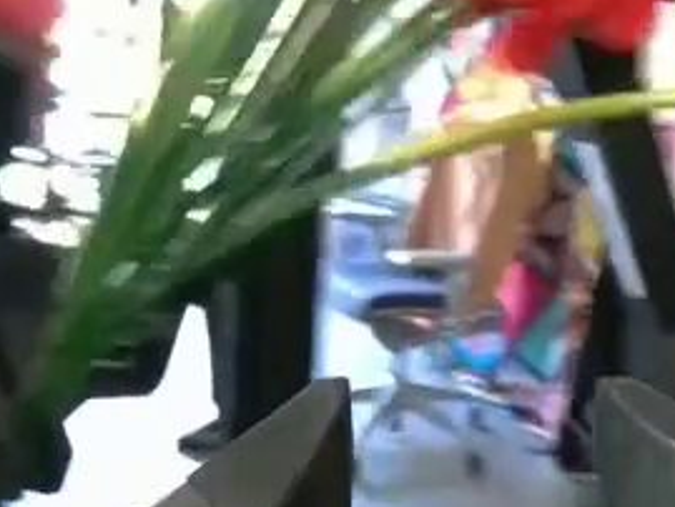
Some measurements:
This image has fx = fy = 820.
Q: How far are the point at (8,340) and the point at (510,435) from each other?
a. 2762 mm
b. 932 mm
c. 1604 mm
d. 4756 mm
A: a
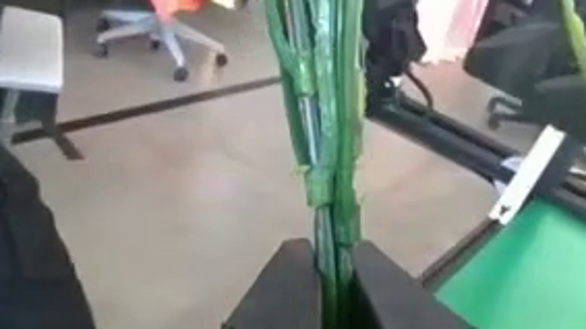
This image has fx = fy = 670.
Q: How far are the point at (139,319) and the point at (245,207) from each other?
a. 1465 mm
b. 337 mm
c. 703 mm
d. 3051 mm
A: c
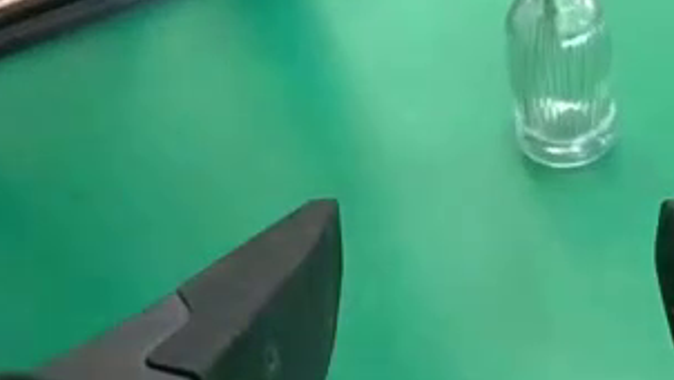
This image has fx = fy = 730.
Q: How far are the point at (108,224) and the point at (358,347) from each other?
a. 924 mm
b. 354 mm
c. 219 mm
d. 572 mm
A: c
